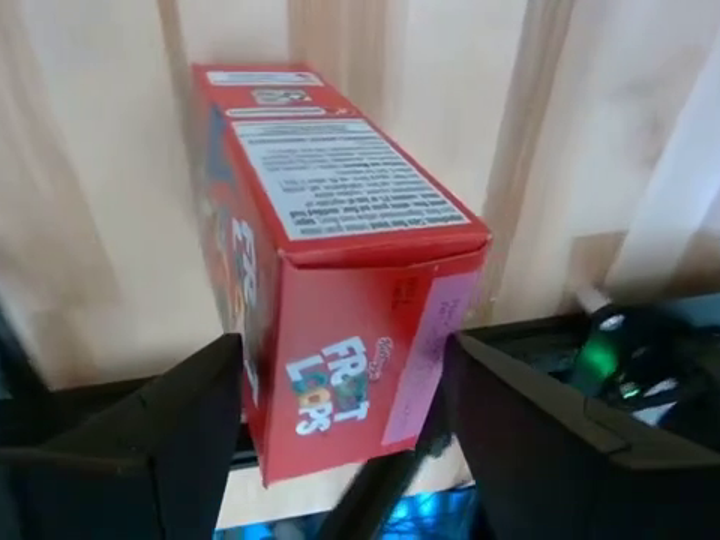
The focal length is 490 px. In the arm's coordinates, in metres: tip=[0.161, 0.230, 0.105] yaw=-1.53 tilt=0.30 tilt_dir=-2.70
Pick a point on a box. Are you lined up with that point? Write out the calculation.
Box: pixel (344, 242)
Spot straight below the gripper: (345, 356)
Gap right in the picture ≈ -0.004 m
Gap up in the picture ≈ 0.035 m
Picture right, in the arm's axes = (cos(yaw), sin(yaw)) = (cos(-1.53), sin(-1.53)) = (0.041, -0.999)
Picture up, in the arm's axes = (-sin(yaw), cos(yaw)) = (0.999, 0.041)
Move = gap right × picture right + gap up × picture up = -0.004 × (0.041, -0.999) + 0.035 × (0.999, 0.041) = (0.035, 0.005) m
Goal = tip + move = (0.161, 0.230) + (0.035, 0.005) = (0.196, 0.235) m
Distance to move = √(0.035² + 0.005²) = 0.035 m
Lined up (within 0.02 m)? 0.035 ≥ 0.02, so no
